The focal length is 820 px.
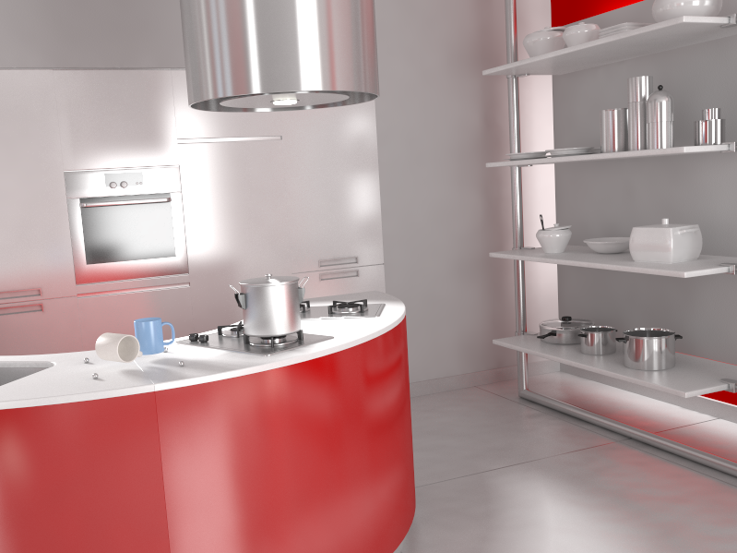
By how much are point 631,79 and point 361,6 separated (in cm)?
164

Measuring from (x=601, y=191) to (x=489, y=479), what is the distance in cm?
186

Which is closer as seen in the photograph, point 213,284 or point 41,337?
point 41,337

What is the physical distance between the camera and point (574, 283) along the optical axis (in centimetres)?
496

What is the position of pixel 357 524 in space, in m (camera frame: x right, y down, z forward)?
(-0.04, 0.79, 2.59)

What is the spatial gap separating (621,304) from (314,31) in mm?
2788

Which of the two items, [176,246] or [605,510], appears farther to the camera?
[176,246]

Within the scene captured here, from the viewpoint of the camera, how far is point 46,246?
13.9 feet

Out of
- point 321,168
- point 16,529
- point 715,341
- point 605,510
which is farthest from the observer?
point 321,168

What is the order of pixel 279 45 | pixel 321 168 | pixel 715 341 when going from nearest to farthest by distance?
pixel 279 45 → pixel 715 341 → pixel 321 168

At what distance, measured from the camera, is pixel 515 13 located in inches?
186

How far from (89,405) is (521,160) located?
2.89 metres

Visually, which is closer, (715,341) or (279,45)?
(279,45)

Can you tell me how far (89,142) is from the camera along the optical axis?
14.0 ft

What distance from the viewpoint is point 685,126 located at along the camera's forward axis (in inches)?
160

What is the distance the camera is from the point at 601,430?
4302 millimetres

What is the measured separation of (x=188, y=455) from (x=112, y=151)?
258cm

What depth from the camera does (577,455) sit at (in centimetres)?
395

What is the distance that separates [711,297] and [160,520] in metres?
2.94

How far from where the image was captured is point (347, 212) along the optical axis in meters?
4.91

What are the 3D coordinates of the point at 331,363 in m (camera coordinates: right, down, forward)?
(-0.11, 0.26, 2.47)

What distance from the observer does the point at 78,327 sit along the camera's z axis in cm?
432

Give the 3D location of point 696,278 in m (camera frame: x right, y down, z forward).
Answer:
(1.63, 0.01, 4.08)
